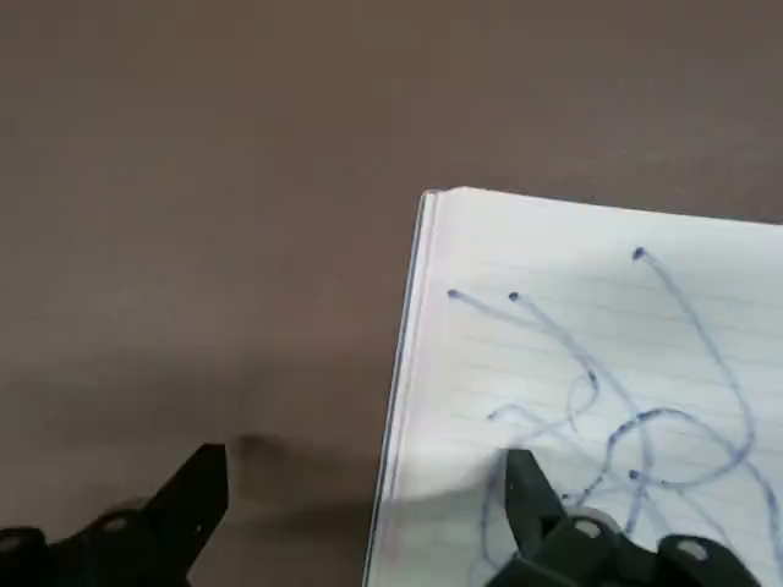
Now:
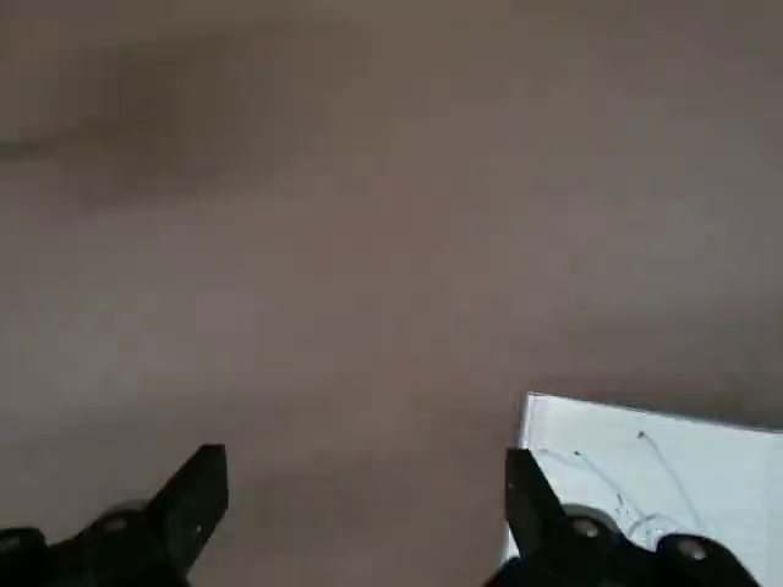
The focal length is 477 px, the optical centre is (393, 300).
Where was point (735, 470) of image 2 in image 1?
out of view
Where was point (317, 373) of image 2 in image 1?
[36, 169]
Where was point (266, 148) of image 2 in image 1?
out of view
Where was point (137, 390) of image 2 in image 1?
out of view
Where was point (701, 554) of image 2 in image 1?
on the gripper
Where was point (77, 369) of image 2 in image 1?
out of view
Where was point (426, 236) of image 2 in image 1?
out of view
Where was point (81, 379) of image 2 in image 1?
out of view
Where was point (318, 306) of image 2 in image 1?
[35, 41]
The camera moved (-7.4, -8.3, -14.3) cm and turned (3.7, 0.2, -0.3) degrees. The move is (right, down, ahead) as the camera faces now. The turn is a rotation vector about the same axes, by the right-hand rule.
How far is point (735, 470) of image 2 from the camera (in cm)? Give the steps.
Match in image 1: out of view, so can't triangulate
Depth by eye ≈ 28.0 cm
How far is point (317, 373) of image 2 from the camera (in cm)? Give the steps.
Match in image 1: (36, 169)
Lens distortion: small
Without the rotation = (36, 169) rotated by (-3.7, -0.2, 0.3) degrees = (40, 199)
Shift in x = 40 − 317 = -277 px
Pixels from centre = 40 − 393 = -353 px
Depth = (focal length × move right − pixels from centre × move ahead) ÷ shift = (477 × (-7.4) − (-353) × (-14.3)) ÷ (-277) = (-3529.8 − 5047.9) ÷ (-277) = -8577.7 ÷ (-277) = 31.0 cm
